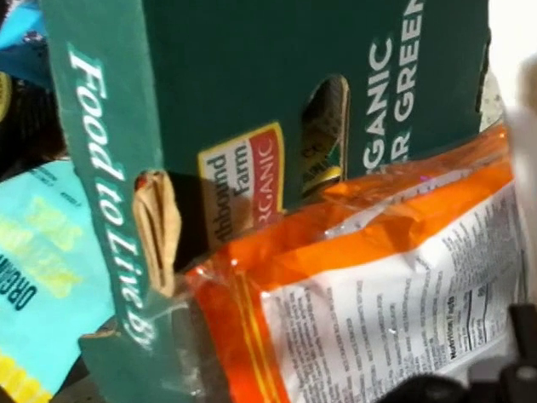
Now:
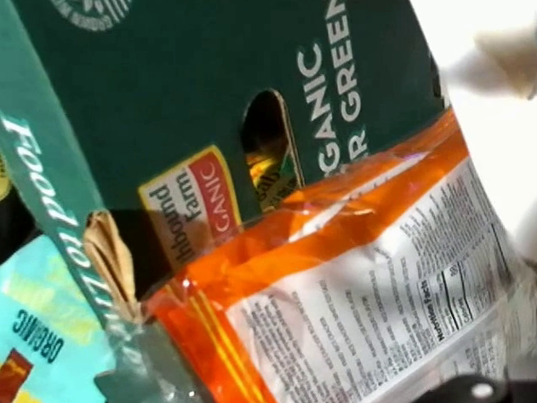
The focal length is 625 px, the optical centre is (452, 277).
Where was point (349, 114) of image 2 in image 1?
[400, 114]
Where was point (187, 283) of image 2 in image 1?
[233, 262]
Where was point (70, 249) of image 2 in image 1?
[104, 202]
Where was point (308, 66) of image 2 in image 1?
[377, 60]
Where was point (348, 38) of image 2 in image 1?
[417, 39]
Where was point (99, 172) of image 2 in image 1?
[166, 130]
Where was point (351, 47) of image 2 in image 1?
[418, 47]
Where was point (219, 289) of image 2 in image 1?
[260, 273]
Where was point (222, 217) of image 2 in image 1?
[266, 197]
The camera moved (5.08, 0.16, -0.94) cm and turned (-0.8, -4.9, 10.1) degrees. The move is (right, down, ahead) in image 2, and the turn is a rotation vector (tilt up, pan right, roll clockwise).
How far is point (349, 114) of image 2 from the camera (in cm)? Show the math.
Same point in image 1: (400, 114)
Lens distortion: small
Corrected for the turn = (400, 114) rotated by (0.8, 4.9, -10.1) degrees = (425, 113)
Parallax in x = 425 - 349 = 76 px
Pixels from centre = 425 - 452 = -27 px
Depth = (focal length · move right - pixels from centre · move ahead) / parallax = (625 · 5.08 - (-27) · (-0.94)) / 76 = (3175 - 25.38) / 76 = 3149.62 / 76 = 41.4 cm
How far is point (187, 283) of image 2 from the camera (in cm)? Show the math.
Same point in image 1: (233, 262)
Lens distortion: small
Corrected for the turn = (233, 262) rotated by (0.8, 4.9, -10.1) degrees = (291, 287)
Parallax in x = 291 - 187 = 104 px
Pixels from centre = 291 - 452 = -161 px
Depth = (focal length · move right - pixels from centre · move ahead) / parallax = (625 · 5.08 - (-161) · (-0.94)) / 104 = (3175 - 151.34) / 104 = 3023.66 / 104 = 29.1 cm
